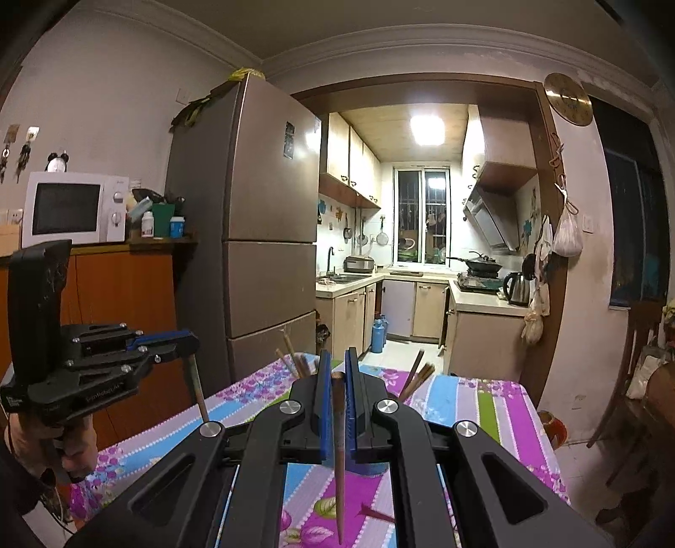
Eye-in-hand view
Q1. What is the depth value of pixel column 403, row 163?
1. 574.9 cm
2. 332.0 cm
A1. 2. 332.0 cm

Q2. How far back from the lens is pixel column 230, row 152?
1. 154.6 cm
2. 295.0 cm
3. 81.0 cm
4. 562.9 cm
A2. 3. 81.0 cm

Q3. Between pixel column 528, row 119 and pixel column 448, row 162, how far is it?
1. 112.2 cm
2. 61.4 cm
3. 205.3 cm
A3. 3. 205.3 cm

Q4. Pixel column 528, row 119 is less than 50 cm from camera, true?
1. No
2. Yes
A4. 1. No

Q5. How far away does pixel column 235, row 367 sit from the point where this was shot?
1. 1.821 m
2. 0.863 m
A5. 2. 0.863 m

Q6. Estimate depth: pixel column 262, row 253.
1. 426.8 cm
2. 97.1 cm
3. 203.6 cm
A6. 2. 97.1 cm

